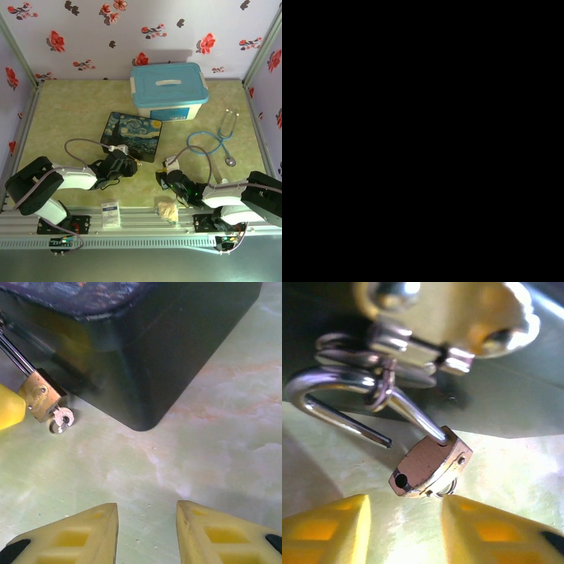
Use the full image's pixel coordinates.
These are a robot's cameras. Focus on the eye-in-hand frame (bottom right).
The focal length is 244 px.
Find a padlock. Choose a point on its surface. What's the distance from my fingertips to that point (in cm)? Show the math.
Where the fingertips would meet: at (404, 491), depth: about 9.5 cm
Padlock: at (429, 468), depth: about 9.1 cm
Forward = object depth - fingertip depth = 9.1 - 9.5 = -0.4 cm
Right of the fingertips: about 0.9 cm
Down from the fingertips: about -1.0 cm
Straight-line distance = sqrt(forward^2 + right^2 + down^2) = sqrt((-0.4)^2 + 0.9^2 + (-1.0)^2) = 1.4 cm
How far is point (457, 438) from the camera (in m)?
0.090
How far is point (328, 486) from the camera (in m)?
0.092
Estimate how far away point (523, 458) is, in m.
0.151
